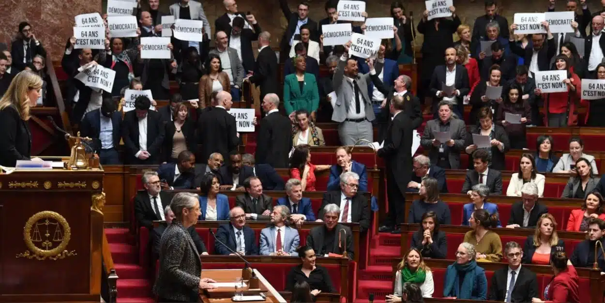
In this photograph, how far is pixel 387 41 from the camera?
76.9ft

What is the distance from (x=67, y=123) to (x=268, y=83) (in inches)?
98.6

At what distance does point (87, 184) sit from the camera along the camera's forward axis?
30.5 feet

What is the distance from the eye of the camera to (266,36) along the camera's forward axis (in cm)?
2275

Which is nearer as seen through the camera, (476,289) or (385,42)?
(476,289)

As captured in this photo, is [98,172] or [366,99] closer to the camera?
[98,172]

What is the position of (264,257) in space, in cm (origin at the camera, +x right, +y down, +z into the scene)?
(-29, 78, 1548)

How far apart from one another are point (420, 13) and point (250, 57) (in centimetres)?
583

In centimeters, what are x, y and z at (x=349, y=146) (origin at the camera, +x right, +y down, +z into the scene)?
(44, -5, 1952)

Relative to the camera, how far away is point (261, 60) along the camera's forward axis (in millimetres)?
22500

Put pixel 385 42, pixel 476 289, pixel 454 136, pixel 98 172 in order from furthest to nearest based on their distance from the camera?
pixel 385 42
pixel 454 136
pixel 476 289
pixel 98 172

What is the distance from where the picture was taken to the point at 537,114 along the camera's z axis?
22.0m

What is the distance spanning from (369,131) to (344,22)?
3.64 m

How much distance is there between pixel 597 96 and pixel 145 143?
4687mm

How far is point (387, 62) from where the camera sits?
72.8 ft

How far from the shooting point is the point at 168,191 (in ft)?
58.1

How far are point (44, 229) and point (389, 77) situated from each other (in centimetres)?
1310

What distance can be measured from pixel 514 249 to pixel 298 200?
2.80 m

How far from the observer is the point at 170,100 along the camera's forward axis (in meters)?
21.1

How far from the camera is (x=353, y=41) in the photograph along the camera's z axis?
21281mm

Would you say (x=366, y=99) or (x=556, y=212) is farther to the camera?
(x=366, y=99)

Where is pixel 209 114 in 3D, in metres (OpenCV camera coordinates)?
(-0.86, -0.34, 19.16)

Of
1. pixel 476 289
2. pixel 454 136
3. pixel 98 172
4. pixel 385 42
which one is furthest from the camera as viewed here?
pixel 385 42
